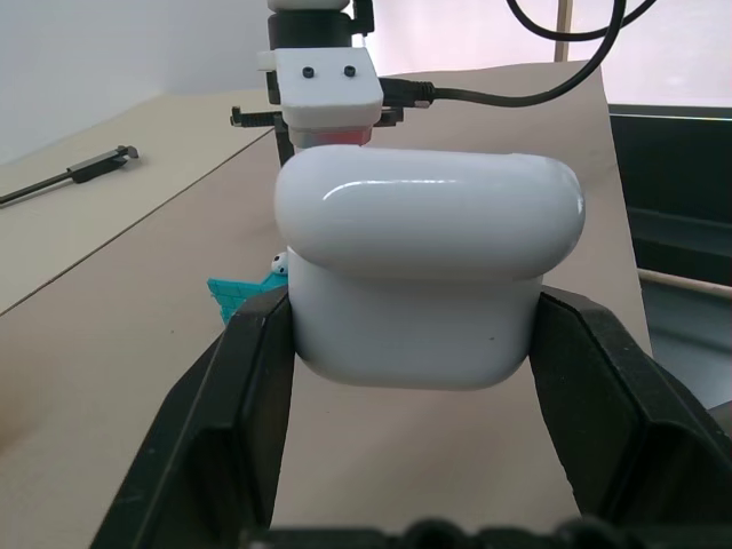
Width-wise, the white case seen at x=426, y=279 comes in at 4.6 centimeters.
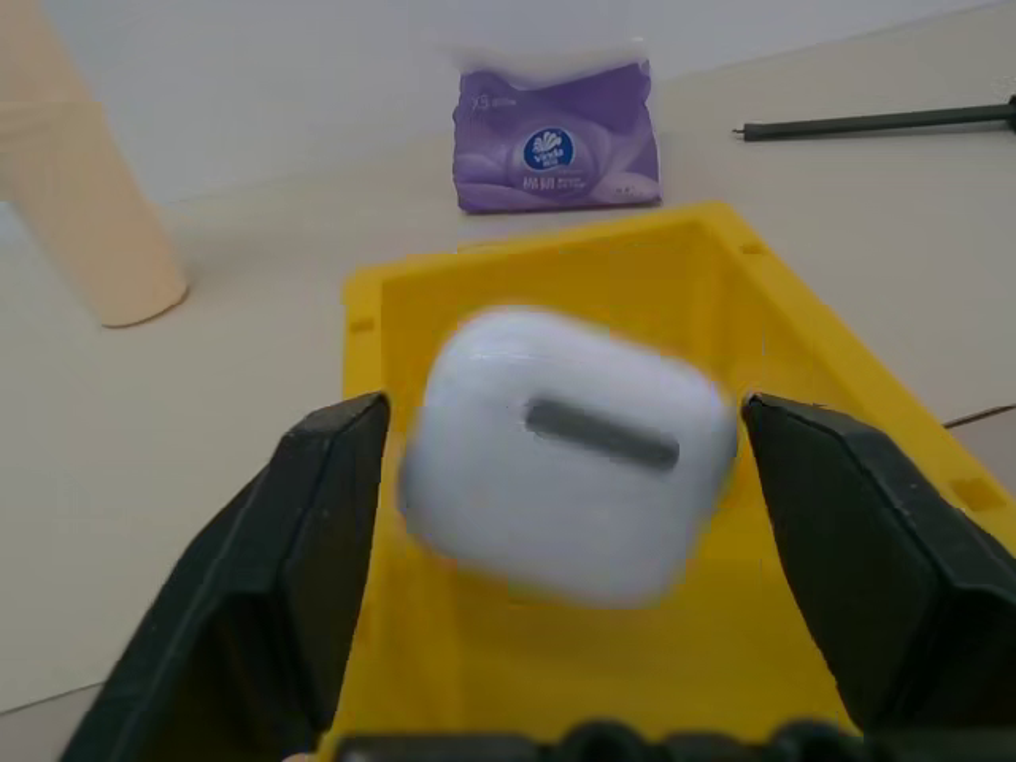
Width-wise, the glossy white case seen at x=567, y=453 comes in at 4.9 centimeters.
